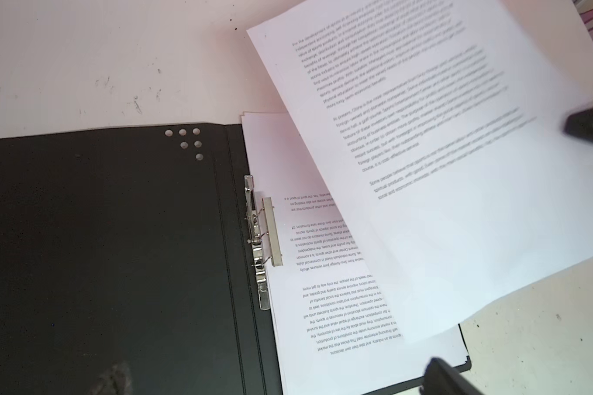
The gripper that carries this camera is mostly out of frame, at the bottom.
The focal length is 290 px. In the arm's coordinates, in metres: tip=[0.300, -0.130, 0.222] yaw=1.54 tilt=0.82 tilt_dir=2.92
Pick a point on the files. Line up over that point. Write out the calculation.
Files: at (333, 354)
Where the gripper would land: (228, 341)
Error right in the picture ~ 0.109 m
Error up in the picture ~ -0.015 m
Picture right, in the arm's axes = (cos(yaw), sin(yaw)) = (cos(1.54), sin(1.54)) = (0.031, 1.000)
Picture up, in the arm's axes = (-sin(yaw), cos(yaw)) = (-1.000, 0.031)
Move = error right * picture right + error up * picture up = 0.109 * (0.031, 1.000) + (-0.015) * (-1.000, 0.031) = (0.018, 0.109) m
Goal = tip + move = (0.300, -0.130) + (0.018, 0.109) = (0.318, -0.021) m
Distance to move = sqrt(0.018**2 + 0.109**2) = 0.110 m
Already lined up (within 0.02 m)? 0.110 >= 0.02, so no
